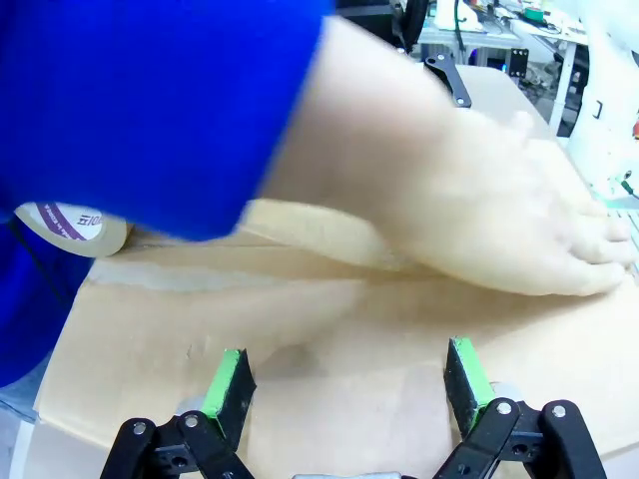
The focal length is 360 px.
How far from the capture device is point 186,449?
3.42 inches

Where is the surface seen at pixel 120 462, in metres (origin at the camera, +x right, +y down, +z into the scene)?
(-0.055, 0.062, 0.080)

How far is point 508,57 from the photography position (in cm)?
120.6

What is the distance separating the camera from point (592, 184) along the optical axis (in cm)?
52.3

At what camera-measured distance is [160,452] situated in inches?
3.36

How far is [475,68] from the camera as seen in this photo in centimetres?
64.9

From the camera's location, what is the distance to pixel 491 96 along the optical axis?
0.565 meters

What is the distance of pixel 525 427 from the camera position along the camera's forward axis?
8.1 centimetres

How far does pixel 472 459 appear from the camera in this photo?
76mm

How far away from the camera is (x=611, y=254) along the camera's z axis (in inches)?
6.46
